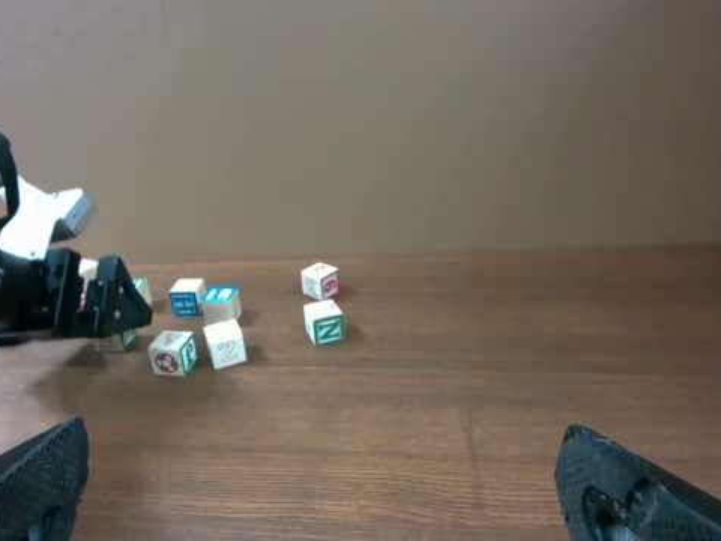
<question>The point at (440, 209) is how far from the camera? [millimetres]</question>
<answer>Estimated at 614 millimetres.</answer>
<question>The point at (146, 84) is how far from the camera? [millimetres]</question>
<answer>Estimated at 547 millimetres.</answer>
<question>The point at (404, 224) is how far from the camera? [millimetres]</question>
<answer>Estimated at 624 millimetres.</answer>
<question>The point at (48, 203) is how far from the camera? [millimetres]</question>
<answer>Estimated at 373 millimetres.</answer>
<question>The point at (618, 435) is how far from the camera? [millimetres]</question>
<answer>Estimated at 346 millimetres.</answer>
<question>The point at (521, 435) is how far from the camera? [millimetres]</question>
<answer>Estimated at 348 millimetres.</answer>
